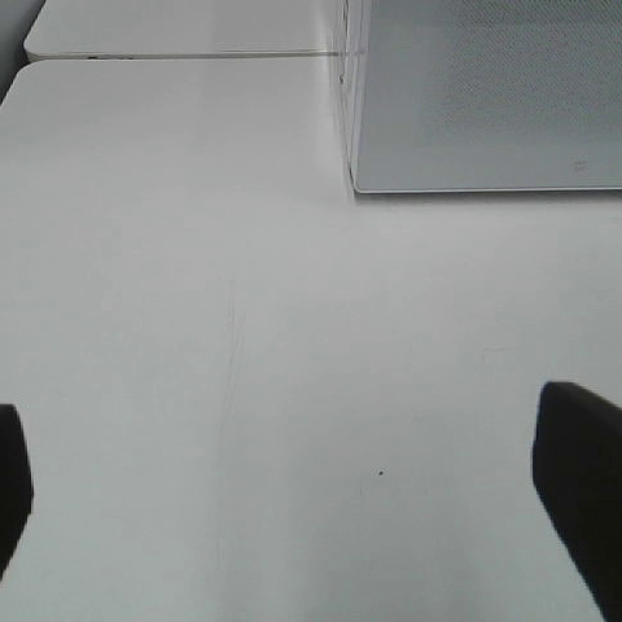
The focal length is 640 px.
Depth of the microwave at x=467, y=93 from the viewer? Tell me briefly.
About 46.1 cm from the camera.

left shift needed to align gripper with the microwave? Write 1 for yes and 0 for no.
0

